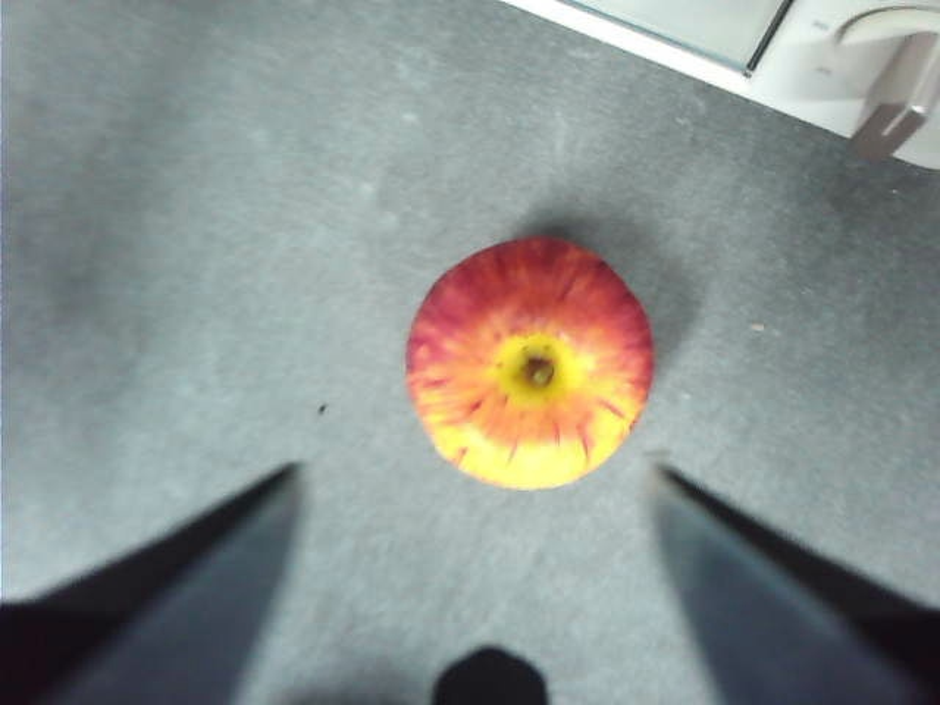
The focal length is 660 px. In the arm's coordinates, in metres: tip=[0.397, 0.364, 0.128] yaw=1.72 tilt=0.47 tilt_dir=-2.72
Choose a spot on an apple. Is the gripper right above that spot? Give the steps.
Apple: at (530, 356)
Spot straight below the gripper: (502, 460)
Offset right in the picture: about 0.007 m
Offset up in the picture: about 0.028 m
Picture right, in the arm's axes = (cos(yaw), sin(yaw)) = (cos(1.72), sin(1.72)) = (-0.149, 0.989)
Picture up, in the arm's axes = (-sin(yaw), cos(yaw)) = (-0.989, -0.149)
Move = offset right * picture right + offset up * picture up = 0.007 * (-0.149, 0.989) + 0.028 * (-0.989, -0.149) = (-0.029, 0.003) m
Target = tip + move = (0.397, 0.364) + (-0.029, 0.003) = (0.368, 0.367) m
Distance to move = sqrt((-0.029)^2 + 0.003^2) = 0.029 m
Lined up (within 0.02 m)? 0.029 >= 0.02, so no
